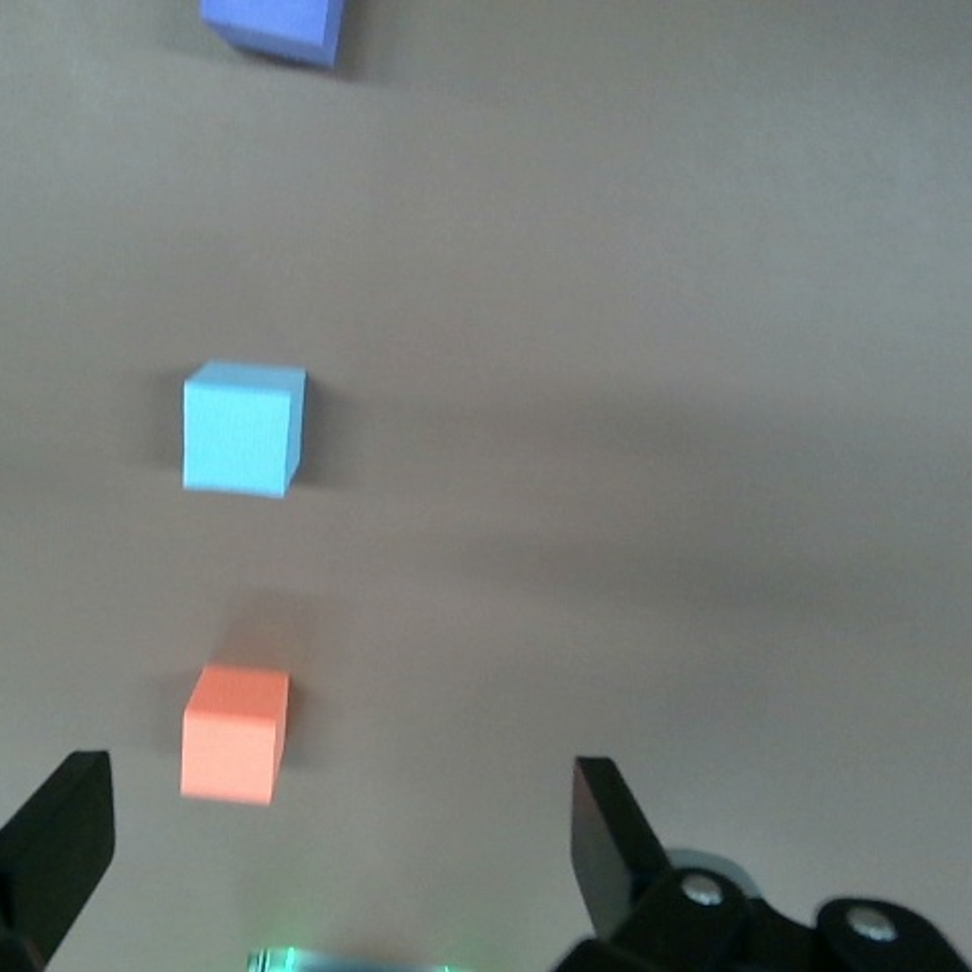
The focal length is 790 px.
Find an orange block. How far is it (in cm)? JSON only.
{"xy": [231, 727], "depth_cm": 50.5}
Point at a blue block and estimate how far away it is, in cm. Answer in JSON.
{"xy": [241, 410], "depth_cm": 42.7}
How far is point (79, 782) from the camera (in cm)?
13.6
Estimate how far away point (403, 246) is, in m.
0.460
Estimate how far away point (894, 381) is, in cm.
48.6
